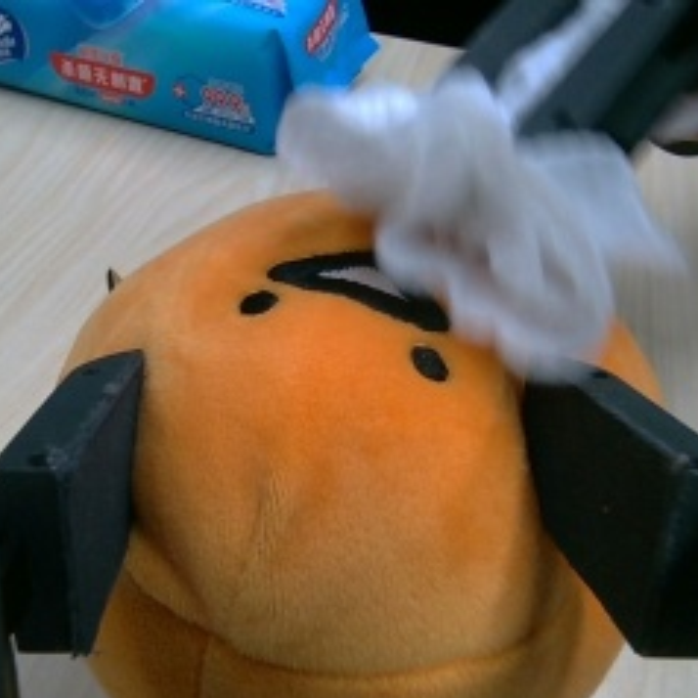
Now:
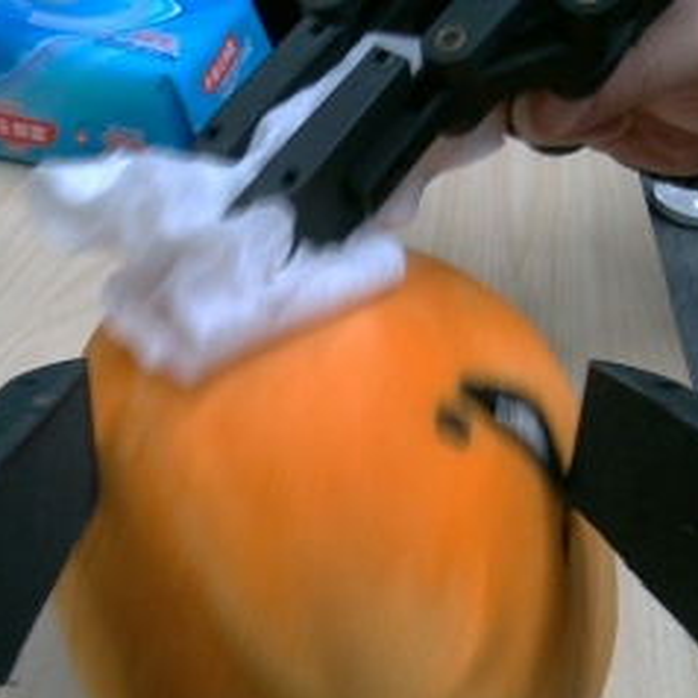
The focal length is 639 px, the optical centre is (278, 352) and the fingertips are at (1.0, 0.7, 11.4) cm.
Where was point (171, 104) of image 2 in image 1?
[276, 60]
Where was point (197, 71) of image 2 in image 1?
[302, 30]
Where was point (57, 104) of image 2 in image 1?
[158, 55]
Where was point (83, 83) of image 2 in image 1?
[188, 35]
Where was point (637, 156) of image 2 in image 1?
out of view
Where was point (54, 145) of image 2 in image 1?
[150, 97]
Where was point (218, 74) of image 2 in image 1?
[319, 36]
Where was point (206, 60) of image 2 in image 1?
[310, 20]
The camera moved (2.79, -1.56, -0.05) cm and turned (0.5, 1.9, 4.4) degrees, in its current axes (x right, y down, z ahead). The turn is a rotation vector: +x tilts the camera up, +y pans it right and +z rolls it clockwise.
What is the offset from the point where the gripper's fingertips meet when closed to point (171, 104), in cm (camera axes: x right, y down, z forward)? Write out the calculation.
Match in image 1: (276, 60)
Lens distortion: small
With the camera's turn undone = (276, 60) rotated by (-0.5, -1.9, -4.4) degrees = (233, 68)
Disparity in x = 233 − 171 = 62 px
Pixels from centre = 233 − 278 = -45 px
Depth = (focal length × move right − pixels from centre × move ahead) ÷ disparity = (639 × 2.79 − (-45) × (-0.05)) ÷ 62 = (1782.81 − 2.25) ÷ 62 = 1780.56 ÷ 62 = 28.7 cm
Right of the camera = (x − centre x) × depth ÷ focal length = (171 − 278) × 28.7 ÷ 639 = -4.8 cm
Down from the camera = (y − centre y) × depth ÷ focal length = (104 − 352) × 28.7 ÷ 639 = -11.1 cm
Offset = (right, down, depth) − fingertips = (-4.8, -11.1, 28.7) − (1.0, 0.7, 11.4) = (-5.8, -11.8, 17.3) cm
Between the fingers? no
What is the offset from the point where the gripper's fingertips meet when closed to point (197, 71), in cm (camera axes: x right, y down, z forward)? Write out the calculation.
Match in image 1: (302, 30)
Lens distortion: small
With the camera's turn undone = (302, 30) rotated by (-0.5, -1.9, -4.4) degrees = (256, 37)
Disparity in x = 256 − 197 = 59 px
Pixels from centre = 256 − 278 = -22 px
Depth = (focal length × move right − pixels from centre × move ahead) ÷ disparity = (639 × 2.79 − (-22) × (-0.05)) ÷ 59 = (1782.81 − 1.1) ÷ 59 = 1781.71 ÷ 59 = 30.2 cm
Right of the camera = (x − centre x) × depth ÷ focal length = (197 − 278) × 30.2 ÷ 639 = -3.8 cm
Down from the camera = (y − centre y) × depth ÷ focal length = (71 − 352) × 30.2 ÷ 639 = -13.3 cm
Offset = (right, down, depth) − fingertips = (-3.8, -13.3, 30.2) − (1.0, 0.7, 11.4) = (-4.8, -14.0, 18.8) cm
Between the fingers? no
